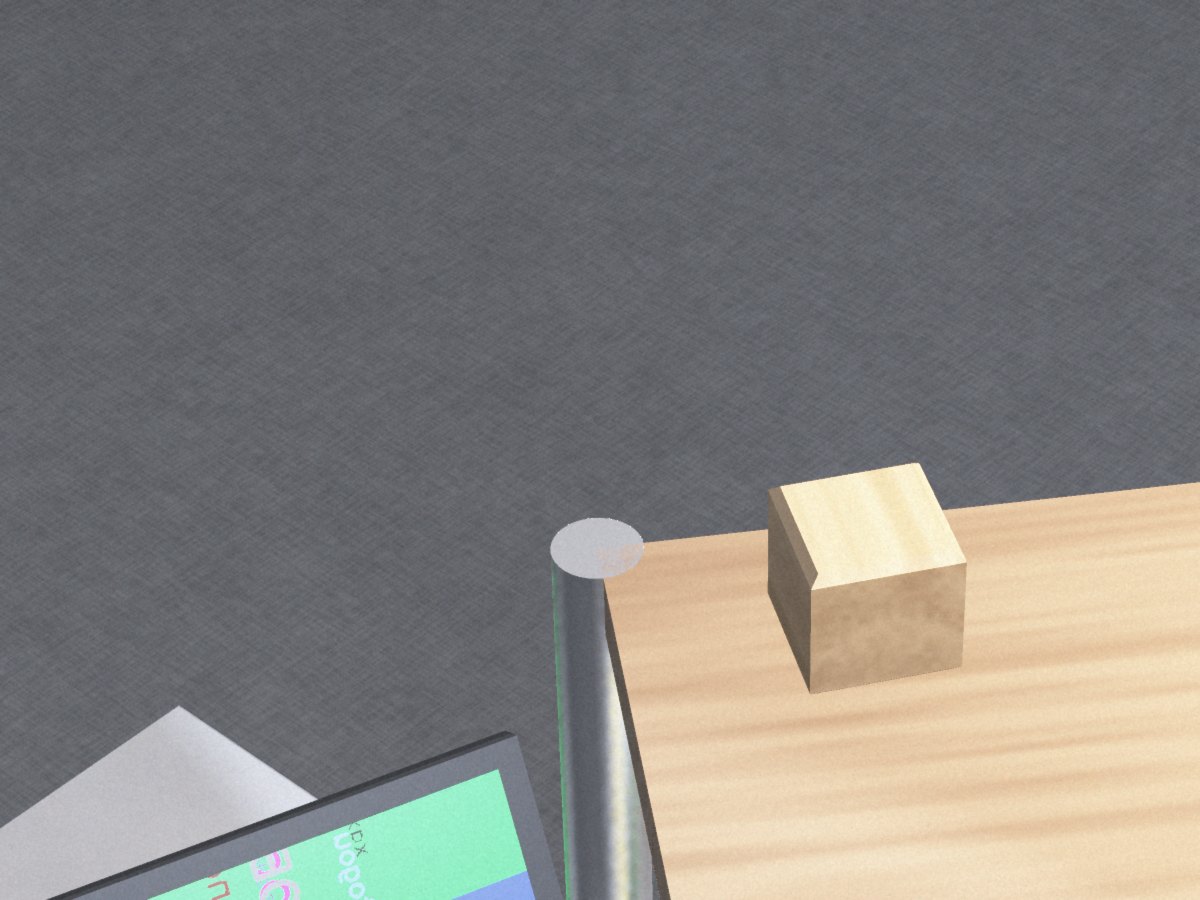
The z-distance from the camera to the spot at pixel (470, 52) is 10 feet.
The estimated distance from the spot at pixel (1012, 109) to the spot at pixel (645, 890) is 8 feet.
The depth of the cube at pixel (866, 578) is 2 feet.
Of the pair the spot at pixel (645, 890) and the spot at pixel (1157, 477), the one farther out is the spot at pixel (1157, 477).
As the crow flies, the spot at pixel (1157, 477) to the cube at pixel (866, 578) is 7 feet.
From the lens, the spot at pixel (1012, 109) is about 10 feet away.
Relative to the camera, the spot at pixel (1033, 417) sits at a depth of 9 feet.
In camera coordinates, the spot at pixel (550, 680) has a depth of 8 feet.
